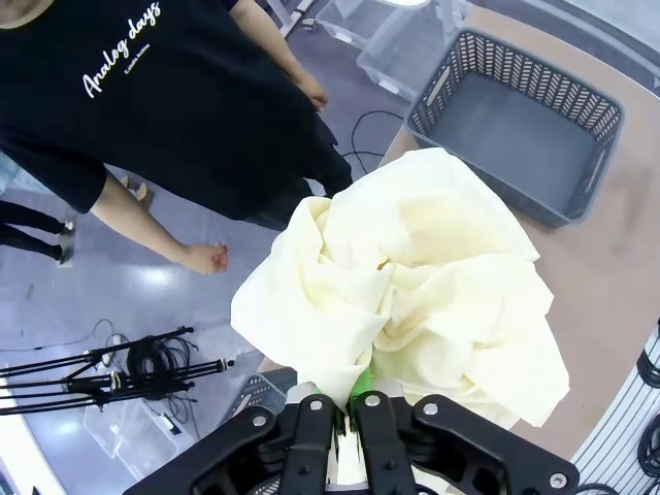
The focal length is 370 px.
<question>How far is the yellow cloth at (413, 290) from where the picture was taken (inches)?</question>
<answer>5 inches</answer>
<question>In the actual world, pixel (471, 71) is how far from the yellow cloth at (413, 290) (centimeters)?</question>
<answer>64 centimeters</answer>
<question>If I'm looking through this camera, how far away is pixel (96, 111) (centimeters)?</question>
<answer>43 centimeters</answer>
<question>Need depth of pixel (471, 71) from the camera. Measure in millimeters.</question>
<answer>617 millimeters</answer>
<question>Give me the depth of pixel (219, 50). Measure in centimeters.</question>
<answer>53 centimeters</answer>
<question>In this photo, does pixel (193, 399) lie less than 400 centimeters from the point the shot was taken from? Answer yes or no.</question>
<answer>yes</answer>
